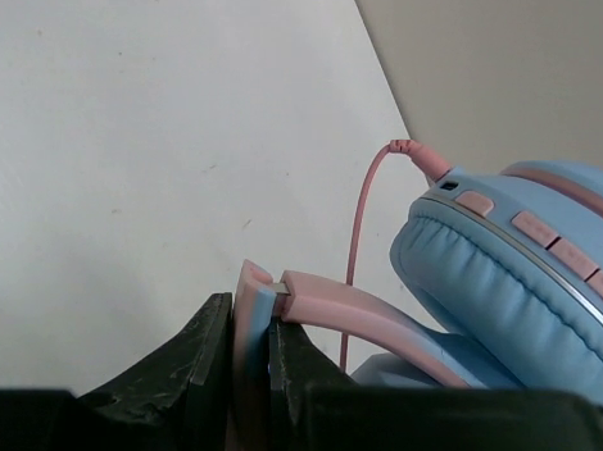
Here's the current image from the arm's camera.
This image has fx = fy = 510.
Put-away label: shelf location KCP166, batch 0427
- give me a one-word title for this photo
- Headphones
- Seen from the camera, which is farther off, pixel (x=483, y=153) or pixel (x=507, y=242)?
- Pixel (x=483, y=153).
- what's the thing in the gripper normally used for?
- Listening to audio
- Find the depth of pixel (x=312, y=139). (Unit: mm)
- Approx. 568 millimetres.
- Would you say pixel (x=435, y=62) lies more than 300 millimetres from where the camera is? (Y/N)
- Y.
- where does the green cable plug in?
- The cable is pink, not green
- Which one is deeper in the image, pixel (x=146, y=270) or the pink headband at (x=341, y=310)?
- Pixel (x=146, y=270).
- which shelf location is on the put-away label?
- The shelf location is KCP166.
